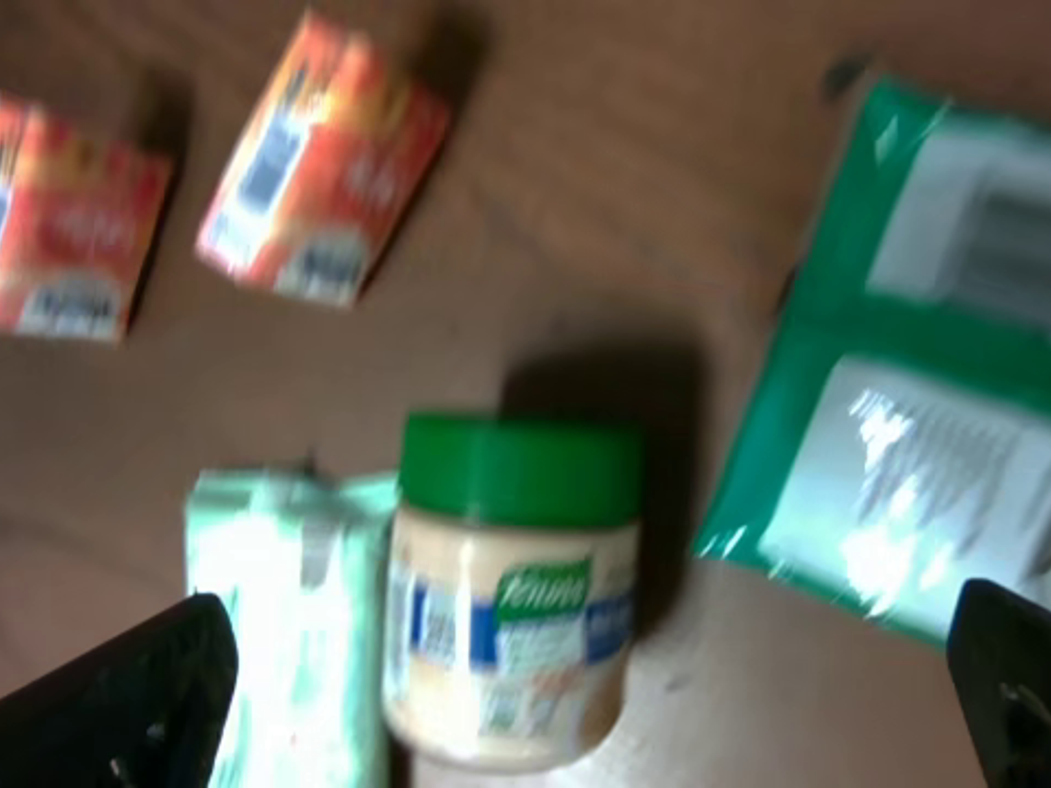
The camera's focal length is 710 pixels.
| width (the packet at pixel [349, 123]) (inches) | 2 |
| physical length of the packet at pixel [349, 123] (inches) | 3 |
